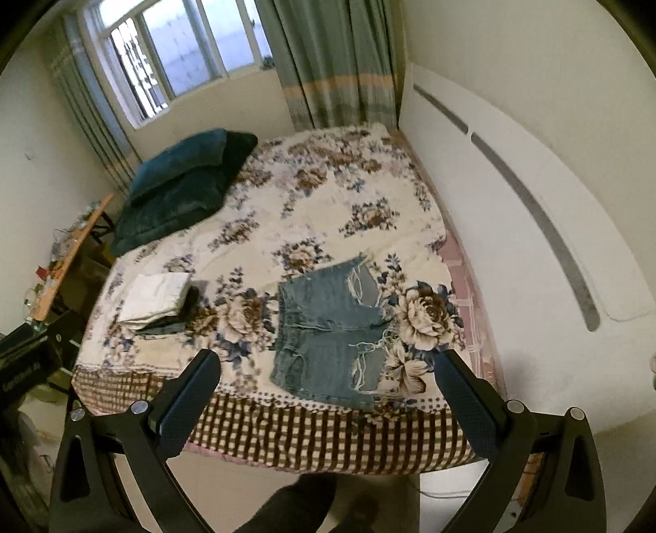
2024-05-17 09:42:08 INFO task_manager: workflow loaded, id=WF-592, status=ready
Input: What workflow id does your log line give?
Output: WF-592
Input: What is the depth value of the shorts at (156, 296), in centimeters?
Output: 78.0
Input: How far away from the viewer does the spot at pixel (127, 269) sit, in centimeters?
Output: 119.2
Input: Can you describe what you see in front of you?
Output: I see a bedroom with a bed covered in floral bedding, with denim shorts, a small stack of folded cloth and dark green bedding on it, a window with curtains behind, and black gripper jaws in the foreground.
Input: Tell me the distance from the camera to the white headboard at (538, 228). In centimeters, please.
Output: 49.3
Input: Kindly provide the distance between the shorts at (156, 296) and the white headboard at (538, 228). In centimeters, please.
Output: 123.1
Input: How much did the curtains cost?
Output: Can't tell from the photo.
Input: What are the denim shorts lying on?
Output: The denim shorts are lying on the bed, on top of the floral bedding.
